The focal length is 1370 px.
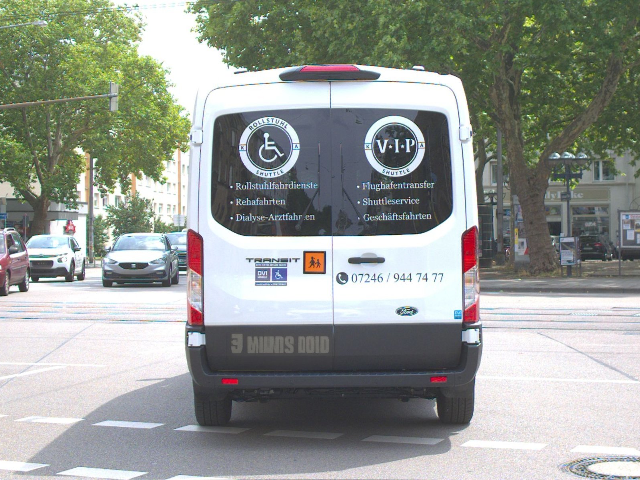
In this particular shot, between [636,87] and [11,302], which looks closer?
[11,302]

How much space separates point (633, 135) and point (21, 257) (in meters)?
27.8

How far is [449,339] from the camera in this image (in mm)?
8557

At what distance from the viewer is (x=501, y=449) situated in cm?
903

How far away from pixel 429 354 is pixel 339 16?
103 ft

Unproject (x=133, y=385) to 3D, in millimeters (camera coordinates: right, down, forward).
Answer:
(-1727, 1340, 12666)

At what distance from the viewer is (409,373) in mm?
8571

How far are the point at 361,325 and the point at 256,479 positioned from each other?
1178 millimetres

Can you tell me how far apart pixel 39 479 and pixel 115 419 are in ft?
8.00

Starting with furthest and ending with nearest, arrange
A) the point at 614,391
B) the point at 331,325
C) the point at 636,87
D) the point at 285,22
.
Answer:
the point at 636,87
the point at 285,22
the point at 614,391
the point at 331,325

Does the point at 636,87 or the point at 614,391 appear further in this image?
the point at 636,87

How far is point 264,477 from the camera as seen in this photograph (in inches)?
322

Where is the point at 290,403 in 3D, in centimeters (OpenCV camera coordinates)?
(-20, 111, 938)

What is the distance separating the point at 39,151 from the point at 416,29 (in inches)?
1719

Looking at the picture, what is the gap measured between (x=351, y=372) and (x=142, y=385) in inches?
181

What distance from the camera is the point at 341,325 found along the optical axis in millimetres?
8549

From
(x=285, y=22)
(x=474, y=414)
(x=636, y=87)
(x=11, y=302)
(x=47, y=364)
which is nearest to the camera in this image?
(x=474, y=414)

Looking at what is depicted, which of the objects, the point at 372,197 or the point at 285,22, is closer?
the point at 372,197

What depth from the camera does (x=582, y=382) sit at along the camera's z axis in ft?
40.9

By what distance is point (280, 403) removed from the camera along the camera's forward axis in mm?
9665

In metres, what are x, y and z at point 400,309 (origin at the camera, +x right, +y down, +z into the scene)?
(0.50, 0.43, 8.54)

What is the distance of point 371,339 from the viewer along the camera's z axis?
8.56m

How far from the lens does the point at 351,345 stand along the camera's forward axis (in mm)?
8557
